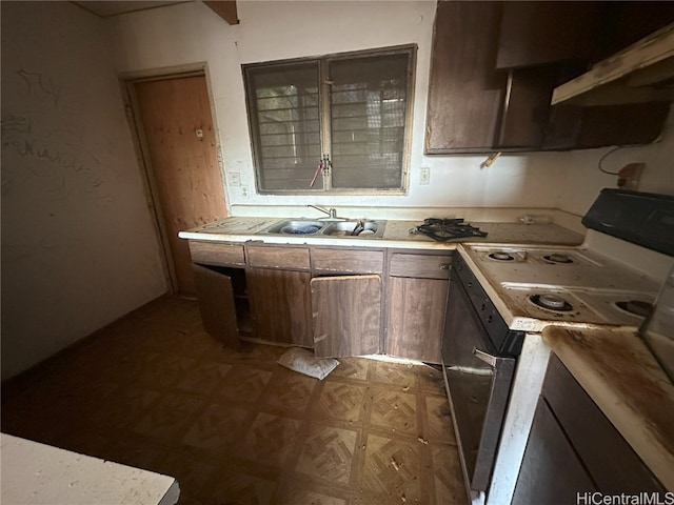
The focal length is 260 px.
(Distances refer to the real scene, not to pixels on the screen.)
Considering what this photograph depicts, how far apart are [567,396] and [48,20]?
337 cm

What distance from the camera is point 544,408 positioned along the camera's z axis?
71cm

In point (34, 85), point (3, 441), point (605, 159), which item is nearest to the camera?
point (3, 441)

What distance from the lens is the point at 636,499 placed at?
44 centimetres

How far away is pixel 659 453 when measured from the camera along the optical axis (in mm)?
399

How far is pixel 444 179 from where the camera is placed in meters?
1.86

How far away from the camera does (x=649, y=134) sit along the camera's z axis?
1.02 metres

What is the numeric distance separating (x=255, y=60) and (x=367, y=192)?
1287 millimetres

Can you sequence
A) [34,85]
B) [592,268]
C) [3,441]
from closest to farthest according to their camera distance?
[3,441] < [592,268] < [34,85]

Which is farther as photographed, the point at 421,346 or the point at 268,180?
the point at 268,180

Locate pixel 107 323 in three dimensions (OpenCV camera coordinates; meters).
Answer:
(-1.98, 0.61, 2.25)

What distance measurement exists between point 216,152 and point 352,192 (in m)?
1.25

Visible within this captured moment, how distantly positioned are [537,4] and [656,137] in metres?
0.75

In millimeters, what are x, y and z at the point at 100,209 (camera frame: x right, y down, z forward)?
(-1954, -353, 2154)

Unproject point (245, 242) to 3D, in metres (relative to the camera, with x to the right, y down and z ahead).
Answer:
(-0.60, -0.07, 1.71)

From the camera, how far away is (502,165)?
1.75 m

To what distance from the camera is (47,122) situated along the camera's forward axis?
1.80 metres

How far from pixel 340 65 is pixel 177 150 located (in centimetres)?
162

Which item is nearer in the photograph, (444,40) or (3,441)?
(3,441)

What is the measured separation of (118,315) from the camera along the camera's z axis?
92.3 inches

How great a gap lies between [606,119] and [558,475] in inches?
54.3

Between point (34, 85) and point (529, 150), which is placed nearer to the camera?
point (529, 150)

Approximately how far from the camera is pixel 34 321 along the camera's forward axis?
70.4 inches
